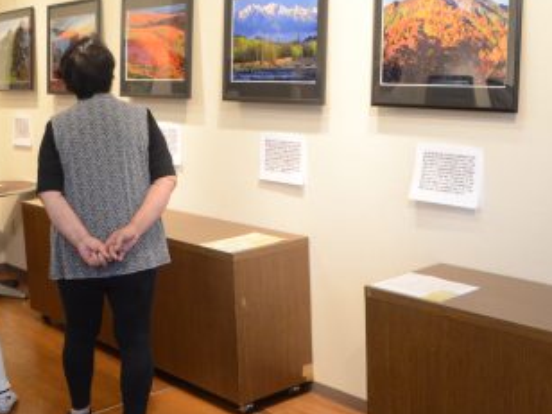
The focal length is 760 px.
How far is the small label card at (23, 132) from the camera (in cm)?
552.0
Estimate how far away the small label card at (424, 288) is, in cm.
257.0
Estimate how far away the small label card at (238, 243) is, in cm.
333.0
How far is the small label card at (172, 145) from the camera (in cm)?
416.8
